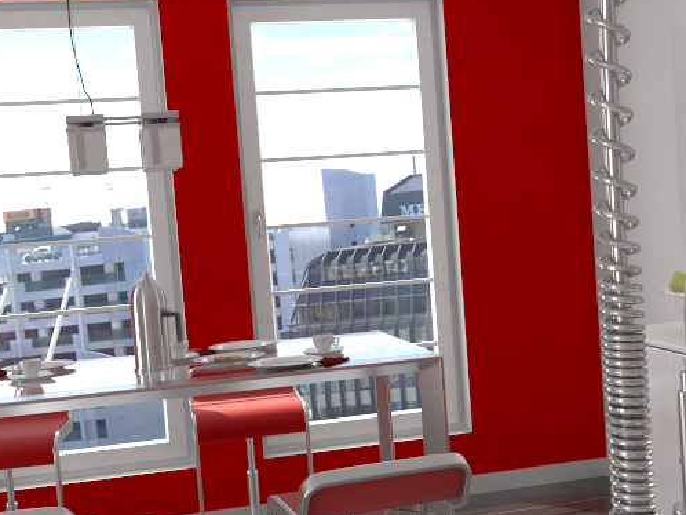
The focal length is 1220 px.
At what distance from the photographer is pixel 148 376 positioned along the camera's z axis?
11.3 feet

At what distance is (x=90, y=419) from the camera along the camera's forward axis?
221 inches

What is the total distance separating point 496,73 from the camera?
19.0 ft

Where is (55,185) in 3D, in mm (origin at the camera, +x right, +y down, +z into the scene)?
(-1261, -318, 5561)

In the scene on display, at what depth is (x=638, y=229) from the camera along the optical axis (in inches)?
213

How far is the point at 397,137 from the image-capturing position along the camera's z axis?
5.84 meters

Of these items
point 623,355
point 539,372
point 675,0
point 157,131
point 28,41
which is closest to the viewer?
point 623,355

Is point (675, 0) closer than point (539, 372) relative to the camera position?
Yes

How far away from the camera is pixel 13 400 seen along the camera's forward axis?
10.5ft

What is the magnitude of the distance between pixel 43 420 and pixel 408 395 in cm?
198

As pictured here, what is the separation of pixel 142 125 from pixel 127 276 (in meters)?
2.26

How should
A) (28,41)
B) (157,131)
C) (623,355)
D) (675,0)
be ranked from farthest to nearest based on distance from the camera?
1. (28,41)
2. (675,0)
3. (157,131)
4. (623,355)

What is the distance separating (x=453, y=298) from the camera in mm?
5929

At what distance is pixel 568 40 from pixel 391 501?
11.8 feet

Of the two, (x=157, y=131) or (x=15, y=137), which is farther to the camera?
(x=15, y=137)

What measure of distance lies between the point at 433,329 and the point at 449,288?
217 mm

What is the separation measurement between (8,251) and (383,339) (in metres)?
2.30

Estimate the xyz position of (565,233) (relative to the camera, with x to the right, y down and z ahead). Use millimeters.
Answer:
(1084, -118, 5892)

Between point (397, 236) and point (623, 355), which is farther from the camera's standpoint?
point (397, 236)

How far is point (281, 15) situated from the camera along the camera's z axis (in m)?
5.71

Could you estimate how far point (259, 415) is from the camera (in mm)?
4338

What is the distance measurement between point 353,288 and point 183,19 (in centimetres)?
144

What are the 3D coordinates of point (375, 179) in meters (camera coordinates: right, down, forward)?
(0.16, -0.37, 5.83)
